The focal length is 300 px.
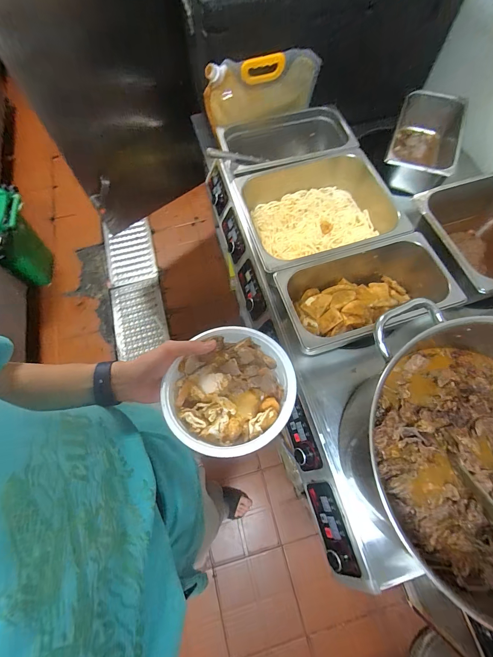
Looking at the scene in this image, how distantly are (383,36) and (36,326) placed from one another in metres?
1.940

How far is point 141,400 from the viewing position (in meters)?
0.397

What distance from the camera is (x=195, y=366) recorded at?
417 millimetres

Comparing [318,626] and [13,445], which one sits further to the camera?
[318,626]

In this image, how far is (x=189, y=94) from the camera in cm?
137.8

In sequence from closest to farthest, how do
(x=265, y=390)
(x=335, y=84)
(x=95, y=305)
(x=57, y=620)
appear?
(x=57, y=620), (x=265, y=390), (x=335, y=84), (x=95, y=305)

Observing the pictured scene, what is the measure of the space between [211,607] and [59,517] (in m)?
1.315

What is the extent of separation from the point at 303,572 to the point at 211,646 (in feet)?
1.372

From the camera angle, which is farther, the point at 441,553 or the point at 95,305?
the point at 95,305

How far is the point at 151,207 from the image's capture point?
1.626m

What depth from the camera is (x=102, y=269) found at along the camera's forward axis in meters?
1.879

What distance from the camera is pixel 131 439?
38.7 cm

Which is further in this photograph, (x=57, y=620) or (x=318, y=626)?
(x=318, y=626)

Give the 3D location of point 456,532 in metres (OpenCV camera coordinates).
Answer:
(0.301, 0.293, 0.426)

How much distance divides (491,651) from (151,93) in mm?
2301

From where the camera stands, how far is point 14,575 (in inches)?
6.88

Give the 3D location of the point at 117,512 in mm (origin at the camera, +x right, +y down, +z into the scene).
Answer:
(-128, 182, 294)

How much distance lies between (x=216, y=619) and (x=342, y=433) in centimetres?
109.1

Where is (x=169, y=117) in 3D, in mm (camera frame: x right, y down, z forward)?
(-380, -1046, 1473)

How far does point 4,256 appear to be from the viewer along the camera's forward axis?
143.6cm

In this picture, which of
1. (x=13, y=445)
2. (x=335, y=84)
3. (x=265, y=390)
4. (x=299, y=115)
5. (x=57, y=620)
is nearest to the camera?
(x=57, y=620)

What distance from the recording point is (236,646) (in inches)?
43.20

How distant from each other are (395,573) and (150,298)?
1.622m
